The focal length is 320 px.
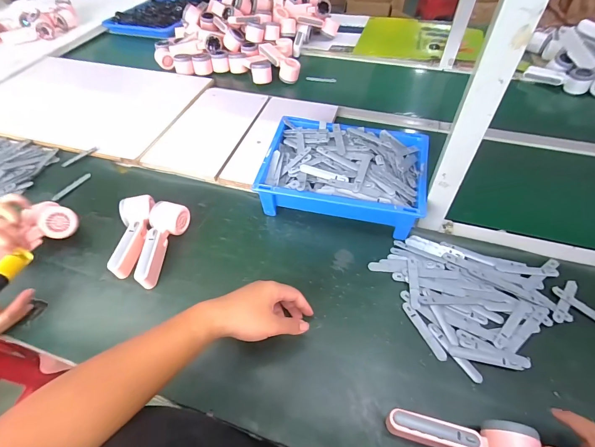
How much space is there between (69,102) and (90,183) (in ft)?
1.57

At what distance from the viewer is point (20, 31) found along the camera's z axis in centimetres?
113.2

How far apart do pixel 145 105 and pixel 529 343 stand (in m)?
1.13

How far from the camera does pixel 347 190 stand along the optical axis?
0.56m

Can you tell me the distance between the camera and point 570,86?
2.944 feet

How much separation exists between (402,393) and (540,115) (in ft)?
3.46

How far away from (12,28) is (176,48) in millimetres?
677

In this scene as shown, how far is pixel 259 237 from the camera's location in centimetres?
61.4

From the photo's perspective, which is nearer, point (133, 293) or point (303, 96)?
point (133, 293)

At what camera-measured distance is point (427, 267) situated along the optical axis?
0.55 meters

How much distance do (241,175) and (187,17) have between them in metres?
0.81

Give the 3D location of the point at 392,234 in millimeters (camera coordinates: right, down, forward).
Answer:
(178, 20, 595)

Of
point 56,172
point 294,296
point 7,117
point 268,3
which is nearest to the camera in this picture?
point 294,296

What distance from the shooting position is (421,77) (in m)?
0.94

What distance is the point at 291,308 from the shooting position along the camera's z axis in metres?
0.50

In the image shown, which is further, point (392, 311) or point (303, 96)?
point (303, 96)

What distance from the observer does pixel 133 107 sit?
1.01 m

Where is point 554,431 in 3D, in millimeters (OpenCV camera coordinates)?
(328, 266, 403)

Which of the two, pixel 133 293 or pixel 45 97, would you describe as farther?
pixel 45 97

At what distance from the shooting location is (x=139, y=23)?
120.3 centimetres

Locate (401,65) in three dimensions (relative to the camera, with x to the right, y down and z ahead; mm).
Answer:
(331, -502, 1002)

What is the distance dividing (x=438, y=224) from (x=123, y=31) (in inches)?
52.32

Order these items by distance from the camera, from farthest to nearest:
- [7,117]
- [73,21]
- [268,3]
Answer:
1. [73,21]
2. [268,3]
3. [7,117]
